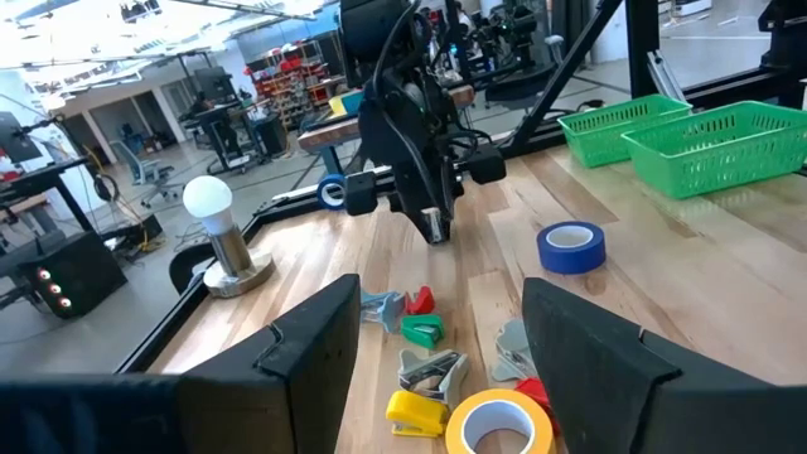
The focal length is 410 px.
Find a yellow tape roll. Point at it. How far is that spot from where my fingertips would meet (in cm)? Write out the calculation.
Where the fingertips would meet: pixel (444, 302), depth ≈ 11.0 cm
Yellow tape roll: pixel (497, 409), depth ≈ 25.9 cm
Ahead = object depth - fingertip depth = 25.9 - 11.0 = 14.9 cm
Right of the fingertips ≈ 4.8 cm
Down from the fingertips ≈ 9.5 cm
Distance = sqrt(ahead^2 + right^2 + down^2) = sqrt(14.9^2 + 4.8^2 + 9.5^2) = 18.3 cm
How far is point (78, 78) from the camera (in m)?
3.826
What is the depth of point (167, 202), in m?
4.372
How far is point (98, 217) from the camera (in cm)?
377.7
